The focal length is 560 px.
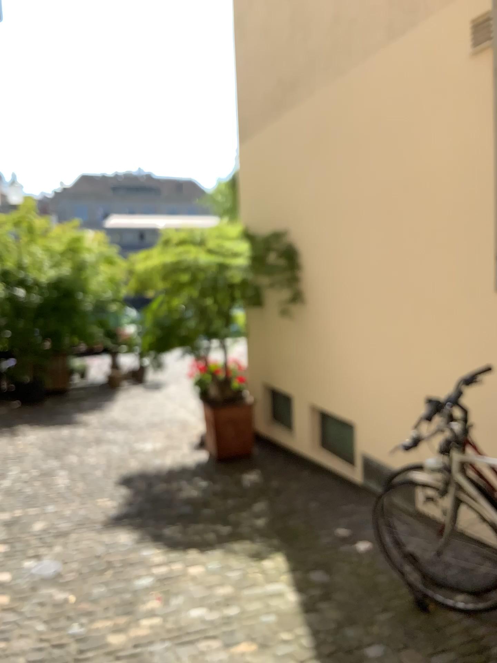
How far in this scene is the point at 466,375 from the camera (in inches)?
122

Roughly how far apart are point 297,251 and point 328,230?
539mm

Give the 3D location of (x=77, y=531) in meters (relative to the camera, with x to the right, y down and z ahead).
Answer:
(-1.16, 1.36, 3.81)

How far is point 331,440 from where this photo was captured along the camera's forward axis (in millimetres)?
4633

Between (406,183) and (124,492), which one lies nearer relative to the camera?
(406,183)

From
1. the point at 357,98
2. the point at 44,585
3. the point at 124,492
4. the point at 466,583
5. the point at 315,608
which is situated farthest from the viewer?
the point at 124,492

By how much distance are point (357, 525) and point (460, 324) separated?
149 cm

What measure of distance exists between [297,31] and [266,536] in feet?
12.9

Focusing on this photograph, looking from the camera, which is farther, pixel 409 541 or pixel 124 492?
pixel 124 492

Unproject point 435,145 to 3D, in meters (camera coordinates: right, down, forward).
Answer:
(1.05, -1.05, 3.20)

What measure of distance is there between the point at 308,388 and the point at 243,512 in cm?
136

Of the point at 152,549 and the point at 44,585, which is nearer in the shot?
the point at 44,585

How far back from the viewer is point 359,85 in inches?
152

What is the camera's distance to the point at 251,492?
449cm

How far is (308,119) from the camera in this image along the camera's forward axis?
460cm

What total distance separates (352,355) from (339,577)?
5.57 feet

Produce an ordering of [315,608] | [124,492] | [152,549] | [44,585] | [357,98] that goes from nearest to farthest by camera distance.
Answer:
[315,608] < [44,585] < [152,549] < [357,98] < [124,492]

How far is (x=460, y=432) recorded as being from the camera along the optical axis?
2318mm

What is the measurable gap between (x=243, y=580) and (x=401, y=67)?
3.11 m

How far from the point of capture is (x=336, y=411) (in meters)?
4.52

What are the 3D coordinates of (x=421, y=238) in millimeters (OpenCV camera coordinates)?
(1029, -544, 3371)

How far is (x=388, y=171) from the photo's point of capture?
3629 mm

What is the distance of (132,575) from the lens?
311 cm
